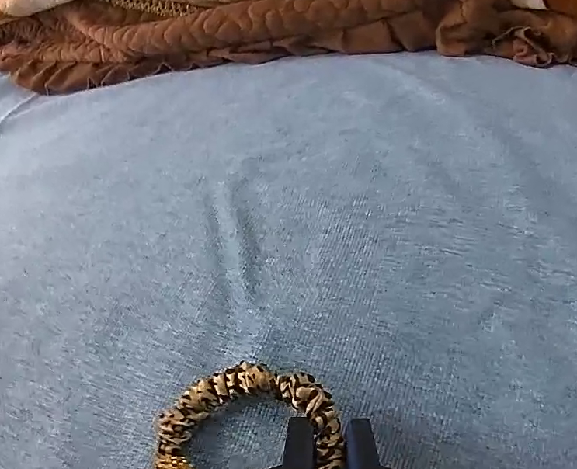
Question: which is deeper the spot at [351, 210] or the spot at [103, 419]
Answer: The farther one is the spot at [351, 210].

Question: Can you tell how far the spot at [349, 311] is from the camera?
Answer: Depth: 15.5 centimetres.

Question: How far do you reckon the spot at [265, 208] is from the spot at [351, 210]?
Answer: About 3.7 centimetres apart.

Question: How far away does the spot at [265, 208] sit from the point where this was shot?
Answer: I'd say 20.6 centimetres.

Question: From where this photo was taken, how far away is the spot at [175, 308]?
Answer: Maybe 17.5 centimetres.

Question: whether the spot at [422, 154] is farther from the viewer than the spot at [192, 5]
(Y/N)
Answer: N

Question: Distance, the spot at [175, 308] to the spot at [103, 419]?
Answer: About 5.0 centimetres, straight-line.

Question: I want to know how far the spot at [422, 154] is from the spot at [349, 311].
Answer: I'd say 9.5 centimetres.

